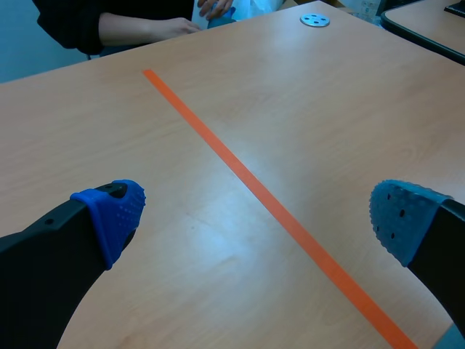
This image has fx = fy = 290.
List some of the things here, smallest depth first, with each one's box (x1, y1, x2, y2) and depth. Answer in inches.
- orange tape strip: [143, 70, 417, 349]; 11.3 in
- round metal disc: [300, 13, 330, 27]; 29.2 in

